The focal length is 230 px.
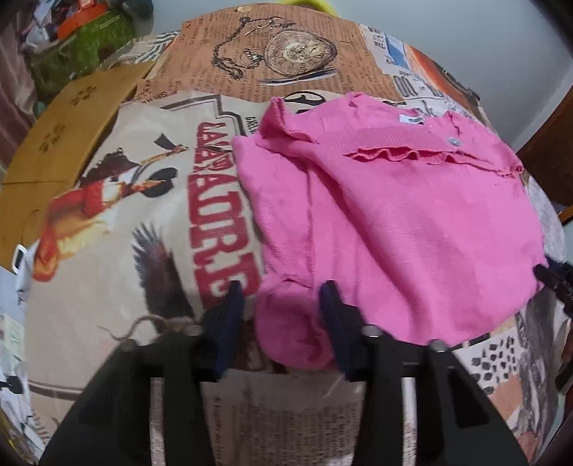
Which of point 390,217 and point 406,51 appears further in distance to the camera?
point 406,51

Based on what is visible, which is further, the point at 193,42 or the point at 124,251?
the point at 193,42

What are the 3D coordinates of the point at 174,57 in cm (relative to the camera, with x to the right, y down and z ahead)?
(-20.6, -32.3, 29.3)

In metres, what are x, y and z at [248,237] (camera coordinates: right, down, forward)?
(-0.024, 0.003, 0.143)

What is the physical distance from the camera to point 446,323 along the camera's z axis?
0.336 ft

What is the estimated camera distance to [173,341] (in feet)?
0.224

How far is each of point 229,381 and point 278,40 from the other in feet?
1.612

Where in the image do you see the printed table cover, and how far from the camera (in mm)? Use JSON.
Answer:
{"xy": [132, 250], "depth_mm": 130}

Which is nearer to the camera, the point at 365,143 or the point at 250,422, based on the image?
the point at 250,422

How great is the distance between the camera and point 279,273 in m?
0.118

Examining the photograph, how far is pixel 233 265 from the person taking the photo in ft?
0.433

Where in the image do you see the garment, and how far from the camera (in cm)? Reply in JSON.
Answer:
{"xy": [387, 221], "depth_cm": 11.8}

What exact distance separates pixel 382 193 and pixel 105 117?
17.48 inches

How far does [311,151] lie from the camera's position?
0.150 m

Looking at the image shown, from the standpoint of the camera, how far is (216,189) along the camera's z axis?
0.515 feet

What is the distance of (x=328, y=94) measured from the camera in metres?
0.269

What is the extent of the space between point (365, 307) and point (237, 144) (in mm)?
156

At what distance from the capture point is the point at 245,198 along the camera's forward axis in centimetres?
15.8

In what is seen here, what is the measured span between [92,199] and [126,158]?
76mm
